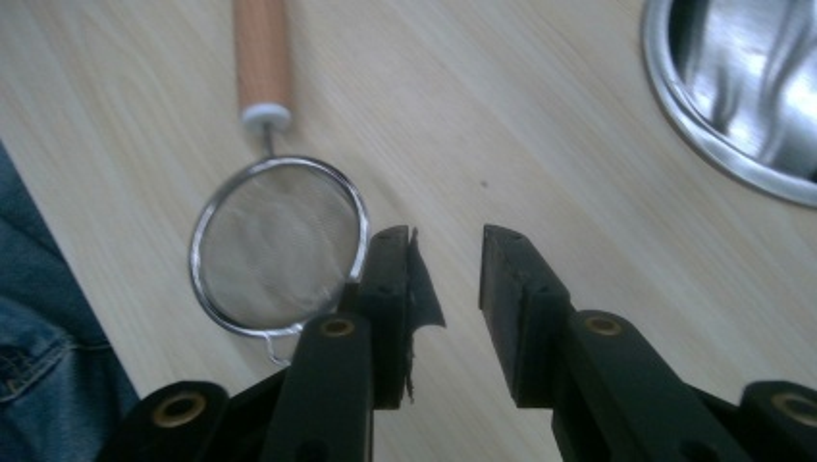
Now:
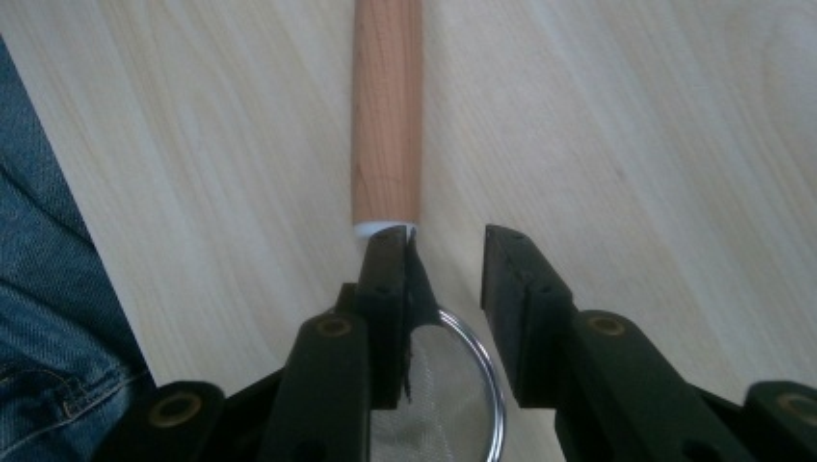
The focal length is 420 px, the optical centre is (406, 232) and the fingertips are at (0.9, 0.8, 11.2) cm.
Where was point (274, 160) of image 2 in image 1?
[185, 109]
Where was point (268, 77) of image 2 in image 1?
[176, 53]
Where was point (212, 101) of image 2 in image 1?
[134, 77]
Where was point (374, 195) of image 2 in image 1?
[251, 89]
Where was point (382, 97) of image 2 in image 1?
[252, 30]
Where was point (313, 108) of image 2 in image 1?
[213, 69]
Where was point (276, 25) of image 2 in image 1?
[180, 18]
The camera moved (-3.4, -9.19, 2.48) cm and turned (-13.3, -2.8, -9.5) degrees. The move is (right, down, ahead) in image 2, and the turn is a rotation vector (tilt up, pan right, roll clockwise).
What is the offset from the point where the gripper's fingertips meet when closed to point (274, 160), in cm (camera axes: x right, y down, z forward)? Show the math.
In image 1: (185, 109)
Lens distortion: small
Without the rotation = (185, 109) rotated by (13.3, 2.8, 9.5) degrees = (221, -40)
Disparity in y = -40 - 160 = -200 px
Pixels from centre = -40 - 232 = -272 px
Depth = (focal length * move down - pixels from centre * move ahead) / disparity = (420 * (-9.19) - (-272) * 2.48) / (-200) = (-3859.8 - (-674.56)) / (-200) = -3185.24 / (-200) = 15.9 cm
Right of the camera = (x - centre x) * depth / focal length = (274 - 406) * 15.9 / 420 = -5.0 cm
Down from the camera = (y - centre y) * depth / focal length = (160 - 232) * 15.9 / 420 = -2.7 cm
Offset = (right, down, depth) - fingertips = (-5.0, -2.7, 15.9) - (0.9, 0.8, 11.2) = (-5.9, -3.5, 4.7) cm
If I closed now, would that point be between the fingertips? no
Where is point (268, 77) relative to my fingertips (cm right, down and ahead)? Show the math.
In image 1: (176, 53)
Lens distortion: small
Without the rotation = (176, 53) rotated by (13.3, 2.8, 9.5) degrees = (215, -111)
Disparity in y = -111 - 77 = -188 px
Pixels from centre = -111 - 232 = -343 px
Depth = (focal length * move down - pixels from centre * move ahead) / disparity = (420 * (-9.19) - (-343) * 2.48) / (-188) = (-3859.8 - (-850.64)) / (-188) = -3009.16 / (-188) = 16.0 cm
Right of the camera = (x - centre x) * depth / focal length = (268 - 406) * 16.0 / 420 = -5.3 cm
Down from the camera = (y - centre y) * depth / focal length = (77 - 232) * 16.0 / 420 = -5.9 cm
Offset = (right, down, depth) - fingertips = (-5.3, -5.9, 16.0) - (0.9, 0.8, 11.2) = (-6.2, -6.7, 4.8) cm
If I closed now, would that point be between the fingertips? no
